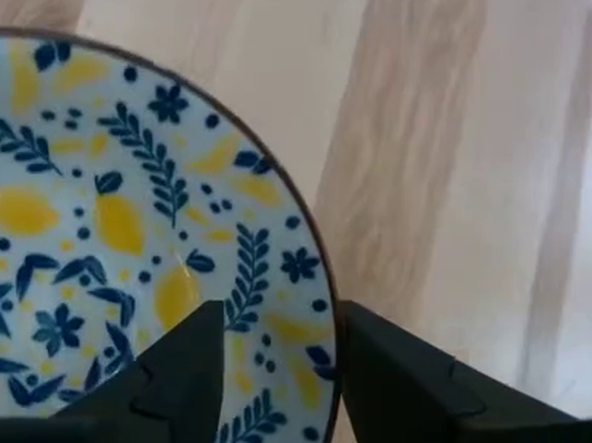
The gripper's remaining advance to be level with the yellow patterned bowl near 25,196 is 1.5 cm.
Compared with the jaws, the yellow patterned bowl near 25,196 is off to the left.
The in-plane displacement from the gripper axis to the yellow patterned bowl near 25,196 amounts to 6.2 cm left and 2.7 cm up.
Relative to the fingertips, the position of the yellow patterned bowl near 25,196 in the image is higher.
